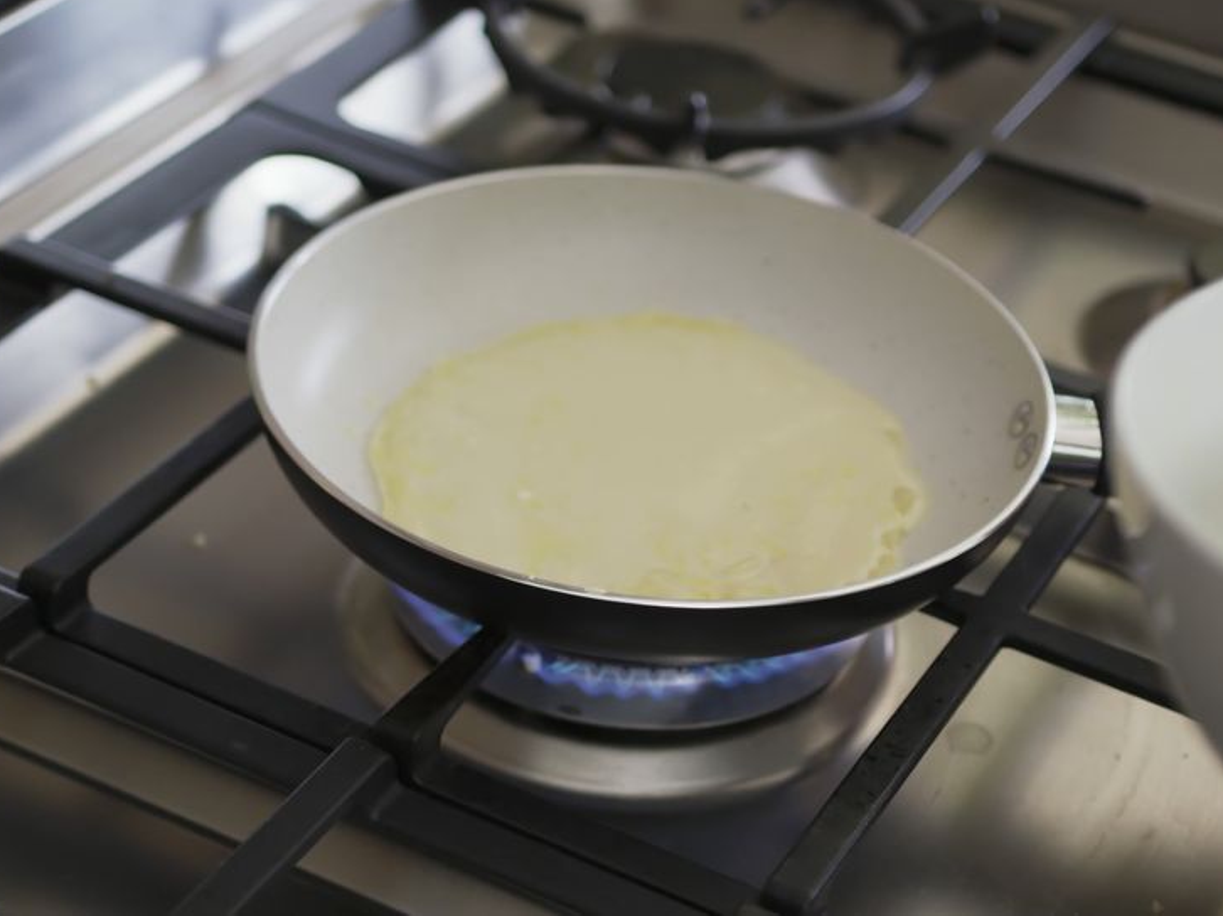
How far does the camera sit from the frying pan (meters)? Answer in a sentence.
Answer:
The camera is separated from the frying pan by 0.992 m.
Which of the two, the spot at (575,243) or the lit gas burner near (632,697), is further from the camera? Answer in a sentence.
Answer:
Measured from the camera, the farther of the spot at (575,243) and the lit gas burner near (632,697) is the spot at (575,243).
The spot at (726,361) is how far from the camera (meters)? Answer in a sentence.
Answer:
Measured from the camera, the spot at (726,361) is 0.960 m away.
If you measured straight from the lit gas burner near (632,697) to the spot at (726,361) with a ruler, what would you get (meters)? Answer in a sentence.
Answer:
The distance from the lit gas burner near (632,697) to the spot at (726,361) is 0.141 m.
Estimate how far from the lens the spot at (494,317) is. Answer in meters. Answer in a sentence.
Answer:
Judging by eye, the spot at (494,317) is 0.984 m from the camera.
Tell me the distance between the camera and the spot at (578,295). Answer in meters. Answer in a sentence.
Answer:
Judging by eye, the spot at (578,295) is 0.991 m from the camera.
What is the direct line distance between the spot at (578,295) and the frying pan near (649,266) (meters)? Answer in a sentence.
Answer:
Going straight from the spot at (578,295) to the frying pan near (649,266) covers 0.024 m.
